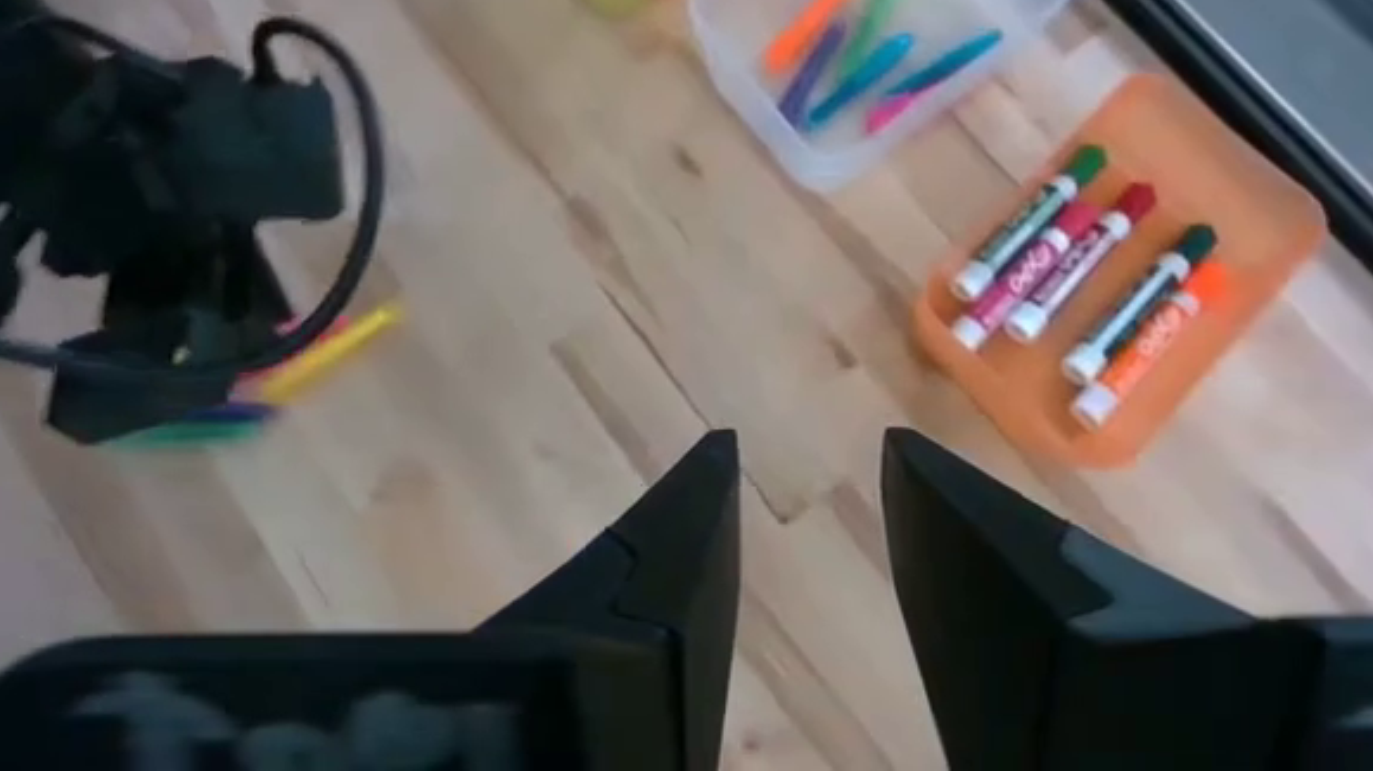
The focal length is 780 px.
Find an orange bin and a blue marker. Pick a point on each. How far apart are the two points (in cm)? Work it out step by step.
Orange bin: pixel (1170, 145), depth: about 42.9 cm
Blue marker: pixel (885, 58), depth: about 46.7 cm
Difference across the image: about 16.5 cm
Depth difference = 46.7 - 42.9 = 3.8 cm
Distance = sqrt(difference across the image^2 + depth difference^2) = sqrt(16.5^2 + 3.8^2) = 16.9 cm
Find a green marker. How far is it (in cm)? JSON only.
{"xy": [880, 1], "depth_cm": 48.0}
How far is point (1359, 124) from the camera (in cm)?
143.0
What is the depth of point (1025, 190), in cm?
45.1
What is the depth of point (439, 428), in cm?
41.6
